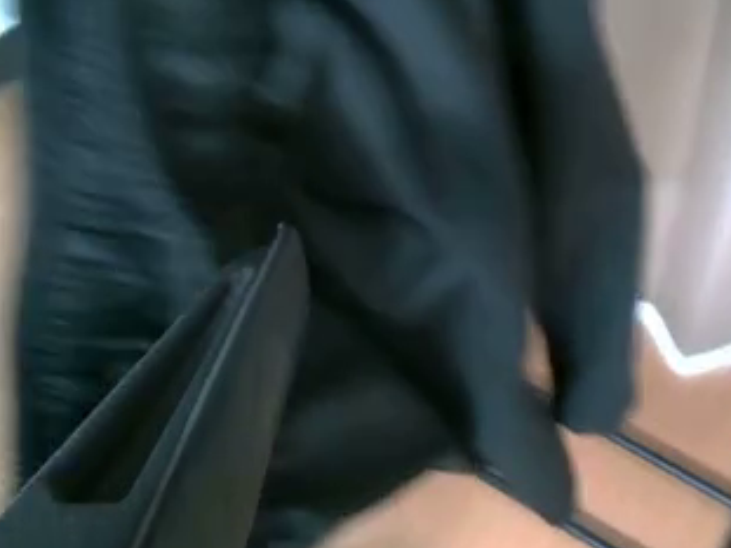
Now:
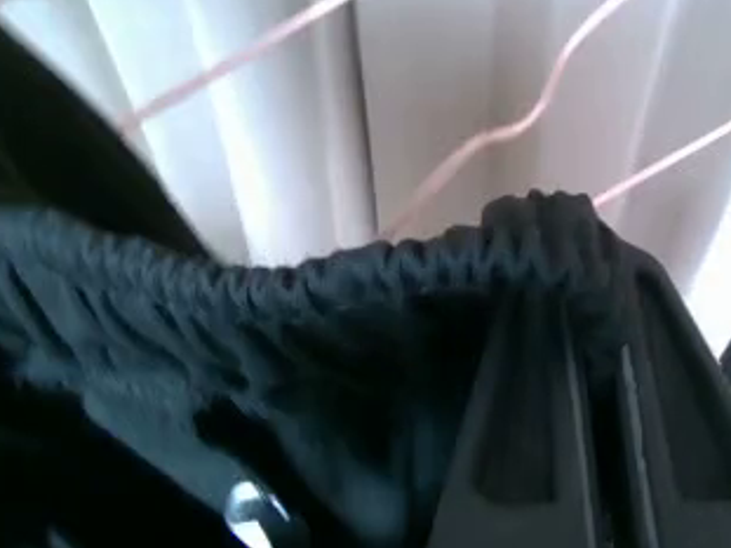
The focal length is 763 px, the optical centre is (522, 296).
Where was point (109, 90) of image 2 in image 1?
hidden
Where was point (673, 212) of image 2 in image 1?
out of view
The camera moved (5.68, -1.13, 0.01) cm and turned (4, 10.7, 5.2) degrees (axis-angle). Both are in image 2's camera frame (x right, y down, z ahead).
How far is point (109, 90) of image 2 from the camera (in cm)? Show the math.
In image 1: hidden, so can't triangulate
Estimated depth ≈ 93.2 cm
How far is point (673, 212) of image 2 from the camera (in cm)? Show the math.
In image 1: out of view, so can't triangulate
Estimated depth ≈ 80.9 cm
